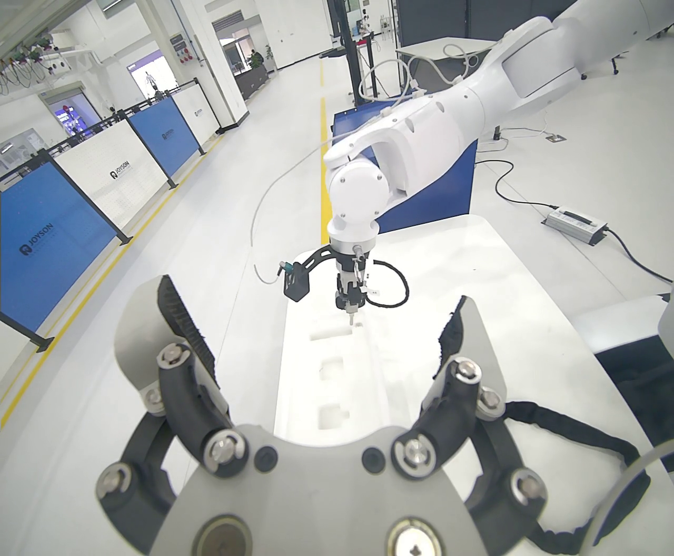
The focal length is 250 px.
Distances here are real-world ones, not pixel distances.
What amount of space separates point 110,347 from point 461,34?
502.2 cm

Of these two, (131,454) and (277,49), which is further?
(277,49)

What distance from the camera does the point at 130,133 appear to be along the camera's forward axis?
129.00 inches

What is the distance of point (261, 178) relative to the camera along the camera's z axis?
3069mm

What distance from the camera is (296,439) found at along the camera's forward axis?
431mm

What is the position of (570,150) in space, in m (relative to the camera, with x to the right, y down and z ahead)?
(1.950, -1.041, 1.825)

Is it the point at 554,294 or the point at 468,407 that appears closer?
the point at 468,407

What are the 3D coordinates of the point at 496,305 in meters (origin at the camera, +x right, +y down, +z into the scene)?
(0.377, 0.049, 0.534)

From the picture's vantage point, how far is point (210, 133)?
5147 mm

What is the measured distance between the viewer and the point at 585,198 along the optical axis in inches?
57.57

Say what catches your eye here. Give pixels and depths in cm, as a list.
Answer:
- grey box (573,221): 127.8 cm

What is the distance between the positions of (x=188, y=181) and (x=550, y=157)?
14.638 ft

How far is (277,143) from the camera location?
12.695 ft

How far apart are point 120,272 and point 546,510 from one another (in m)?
3.25

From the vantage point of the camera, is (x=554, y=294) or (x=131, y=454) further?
(x=554, y=294)

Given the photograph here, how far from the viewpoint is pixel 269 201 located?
8.488 ft

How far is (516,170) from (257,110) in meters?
6.07

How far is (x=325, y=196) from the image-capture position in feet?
7.67
